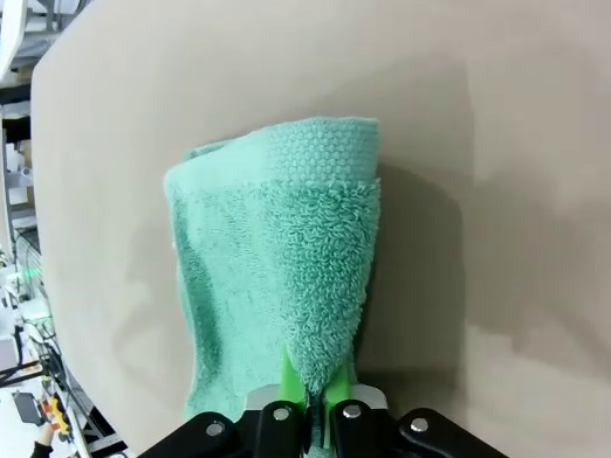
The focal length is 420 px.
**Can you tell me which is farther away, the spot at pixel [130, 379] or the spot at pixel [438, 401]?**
The spot at pixel [130, 379]

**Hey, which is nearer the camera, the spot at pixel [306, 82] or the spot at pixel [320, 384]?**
The spot at pixel [320, 384]

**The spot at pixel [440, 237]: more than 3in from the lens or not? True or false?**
True

